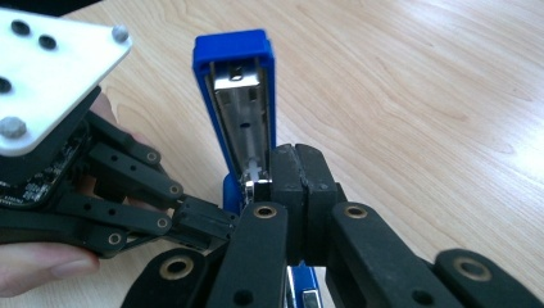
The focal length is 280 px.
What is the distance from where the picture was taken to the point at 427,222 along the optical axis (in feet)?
0.626

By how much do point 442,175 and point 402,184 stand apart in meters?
0.032

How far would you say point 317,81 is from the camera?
0.856ft

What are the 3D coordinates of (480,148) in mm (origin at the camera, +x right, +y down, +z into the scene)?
(167, -4, 221)

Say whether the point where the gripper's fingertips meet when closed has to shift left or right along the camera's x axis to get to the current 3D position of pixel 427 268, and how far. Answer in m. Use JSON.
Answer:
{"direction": "right", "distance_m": 0.021}

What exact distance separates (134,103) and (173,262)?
232 mm

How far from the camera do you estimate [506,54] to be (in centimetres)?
27.5

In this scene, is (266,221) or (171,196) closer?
(266,221)

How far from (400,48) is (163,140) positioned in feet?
0.811

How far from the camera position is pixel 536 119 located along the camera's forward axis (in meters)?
0.234

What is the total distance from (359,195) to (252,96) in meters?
0.150

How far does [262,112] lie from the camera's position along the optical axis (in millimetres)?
103

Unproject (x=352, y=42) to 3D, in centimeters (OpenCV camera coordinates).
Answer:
(8.4, -11.5, 28.8)

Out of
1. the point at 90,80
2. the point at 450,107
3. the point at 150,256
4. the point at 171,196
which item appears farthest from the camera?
the point at 450,107

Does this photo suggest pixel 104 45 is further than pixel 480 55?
No

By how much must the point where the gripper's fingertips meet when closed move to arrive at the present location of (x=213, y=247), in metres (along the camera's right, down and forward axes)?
(-0.042, 0.046, 0.045)

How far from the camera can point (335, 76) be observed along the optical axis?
10.41 inches

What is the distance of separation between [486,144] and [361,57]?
0.440 ft

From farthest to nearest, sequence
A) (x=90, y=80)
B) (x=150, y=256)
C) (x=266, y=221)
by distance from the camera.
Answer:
(x=150, y=256), (x=90, y=80), (x=266, y=221)

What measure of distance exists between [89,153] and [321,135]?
6.37 inches

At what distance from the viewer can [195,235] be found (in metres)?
0.150

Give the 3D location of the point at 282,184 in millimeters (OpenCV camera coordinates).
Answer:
(3, 9, 80)

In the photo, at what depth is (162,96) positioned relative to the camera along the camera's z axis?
0.256 metres

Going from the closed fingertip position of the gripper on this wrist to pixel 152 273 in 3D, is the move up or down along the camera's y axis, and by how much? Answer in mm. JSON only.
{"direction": "down", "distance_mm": 17}

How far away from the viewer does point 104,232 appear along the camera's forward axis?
0.402 ft

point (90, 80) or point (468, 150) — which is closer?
point (90, 80)

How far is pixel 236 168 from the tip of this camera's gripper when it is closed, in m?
0.028
